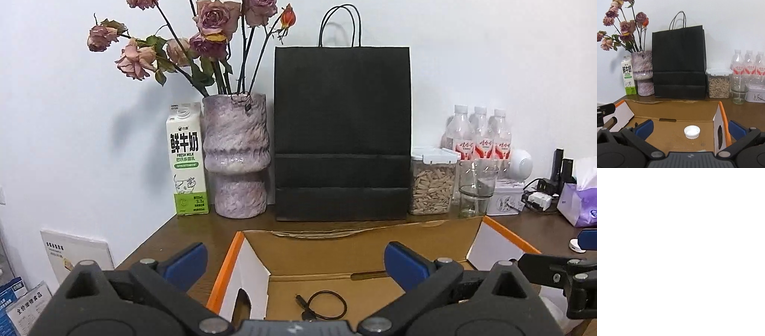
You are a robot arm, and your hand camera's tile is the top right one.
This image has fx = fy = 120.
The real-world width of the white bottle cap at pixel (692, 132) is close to 4.1 cm.
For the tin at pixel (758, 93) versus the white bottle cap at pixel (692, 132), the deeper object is the tin.
